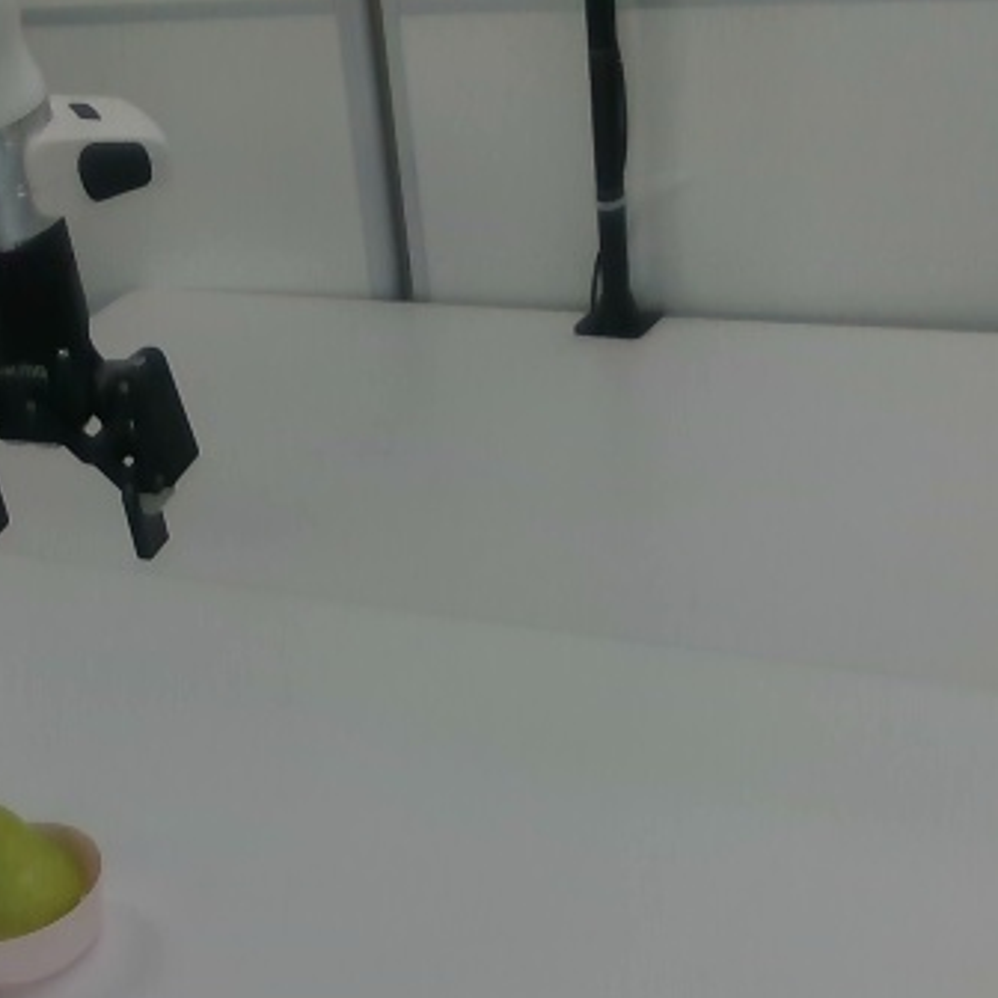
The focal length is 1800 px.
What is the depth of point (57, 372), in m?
0.82
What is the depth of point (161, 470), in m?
0.83
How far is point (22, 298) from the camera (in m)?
0.78
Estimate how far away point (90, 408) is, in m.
0.84
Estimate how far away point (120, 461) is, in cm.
83.5
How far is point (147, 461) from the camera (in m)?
0.83
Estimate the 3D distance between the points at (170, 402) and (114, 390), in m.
0.03
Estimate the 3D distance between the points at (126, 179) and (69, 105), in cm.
4.4
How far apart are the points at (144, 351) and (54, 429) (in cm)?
5.6
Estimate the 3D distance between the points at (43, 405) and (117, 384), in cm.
4.0
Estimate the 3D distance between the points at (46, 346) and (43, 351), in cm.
0.3
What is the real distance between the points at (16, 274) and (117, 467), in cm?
10.4
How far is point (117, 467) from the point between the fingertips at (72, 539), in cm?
7.1
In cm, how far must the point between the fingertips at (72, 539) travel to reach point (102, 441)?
7.7
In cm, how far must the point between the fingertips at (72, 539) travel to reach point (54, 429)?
7.9
